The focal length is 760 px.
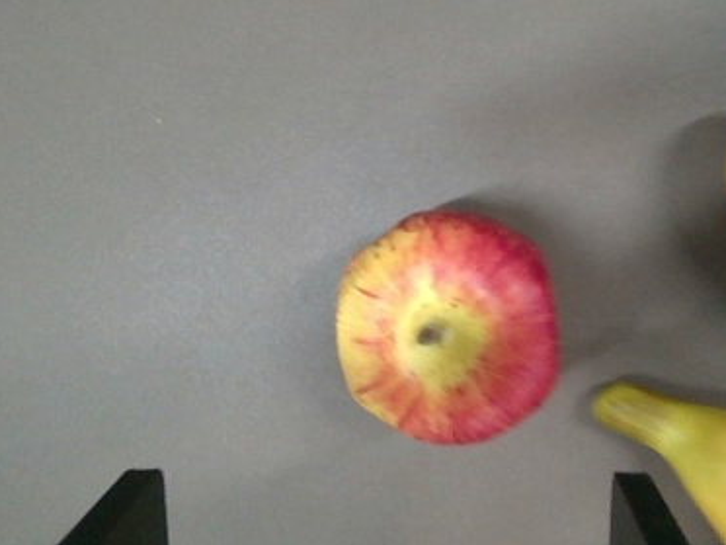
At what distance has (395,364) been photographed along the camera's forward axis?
0.707ft

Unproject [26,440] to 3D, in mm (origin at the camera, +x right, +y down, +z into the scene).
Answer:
(-133, 66, 319)

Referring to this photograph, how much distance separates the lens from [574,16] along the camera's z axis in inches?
9.89

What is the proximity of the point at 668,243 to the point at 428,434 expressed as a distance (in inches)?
4.29

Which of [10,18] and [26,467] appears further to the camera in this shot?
[26,467]

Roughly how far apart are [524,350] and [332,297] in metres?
0.094

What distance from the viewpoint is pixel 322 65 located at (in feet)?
0.897

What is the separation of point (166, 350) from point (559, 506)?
159 millimetres

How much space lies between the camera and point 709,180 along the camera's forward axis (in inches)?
9.75

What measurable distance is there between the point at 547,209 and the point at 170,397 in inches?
6.32

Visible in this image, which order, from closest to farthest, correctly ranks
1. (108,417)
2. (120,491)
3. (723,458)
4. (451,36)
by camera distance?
(120,491) < (723,458) < (451,36) < (108,417)

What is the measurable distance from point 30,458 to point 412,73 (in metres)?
0.215

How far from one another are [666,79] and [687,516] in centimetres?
15.5

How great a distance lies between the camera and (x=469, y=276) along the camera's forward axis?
8.30 inches

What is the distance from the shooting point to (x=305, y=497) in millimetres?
296

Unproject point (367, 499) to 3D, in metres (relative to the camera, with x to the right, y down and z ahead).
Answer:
(0.003, 0.085, 0.290)

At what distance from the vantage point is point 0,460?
323 millimetres

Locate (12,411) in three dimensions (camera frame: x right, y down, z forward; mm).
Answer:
(-139, 55, 319)

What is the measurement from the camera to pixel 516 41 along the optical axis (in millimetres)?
257

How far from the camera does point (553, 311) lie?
0.213m

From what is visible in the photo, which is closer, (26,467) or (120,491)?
(120,491)

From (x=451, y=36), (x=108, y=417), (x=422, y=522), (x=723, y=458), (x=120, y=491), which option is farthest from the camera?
(x=108, y=417)

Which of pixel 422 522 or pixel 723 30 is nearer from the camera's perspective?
pixel 723 30
